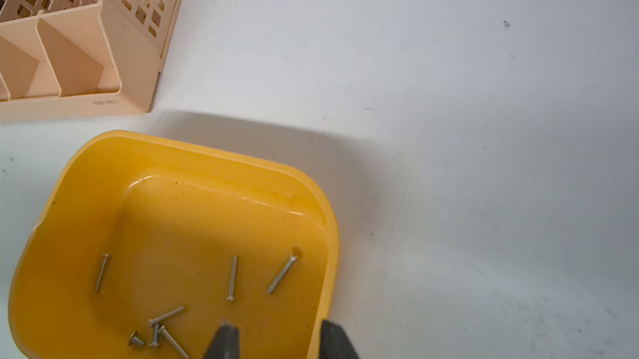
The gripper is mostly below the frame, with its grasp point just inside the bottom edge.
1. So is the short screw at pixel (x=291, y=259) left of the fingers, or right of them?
right
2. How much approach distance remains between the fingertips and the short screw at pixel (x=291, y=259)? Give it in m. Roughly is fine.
0.14
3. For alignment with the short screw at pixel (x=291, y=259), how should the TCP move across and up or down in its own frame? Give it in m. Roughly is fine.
0.02 right / 0.11 down
